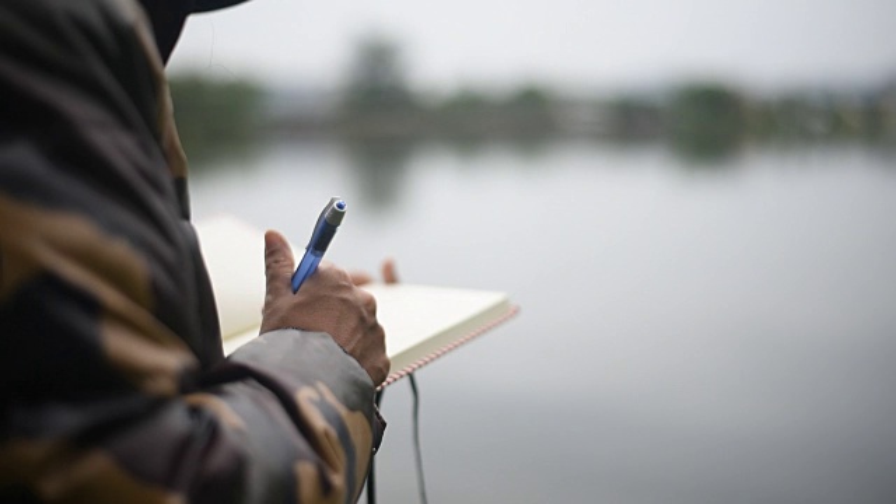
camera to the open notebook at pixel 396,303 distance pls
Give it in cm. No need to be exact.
116 centimeters

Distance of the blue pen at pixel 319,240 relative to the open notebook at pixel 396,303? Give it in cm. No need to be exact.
36 centimeters

